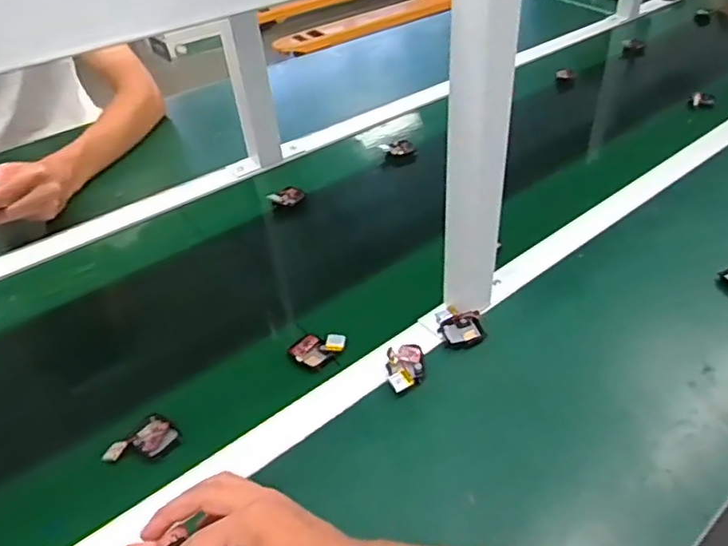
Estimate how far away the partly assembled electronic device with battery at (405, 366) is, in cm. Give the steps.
Opposite edges: (402, 344), (402, 393)
Actual size ≈ 5.0 cm
Size in the image = 393 - 344 = 49 px
Focal length ≈ 590 px
Distance from the camera = focal length * actual size / size in the image = 590 * 5.0 / 49 = 60.2 cm
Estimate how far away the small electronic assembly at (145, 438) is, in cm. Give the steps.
Opposite edges: (106, 463), (167, 418)
Actual size ≈ 7.1 cm
Size in the image = sqrt((167 - 106)^2 + (463 - 418)^2) = 76 px
Distance from the camera = focal length * actual size / size in the image = 590 * 7.1 / 76 = 55.1 cm
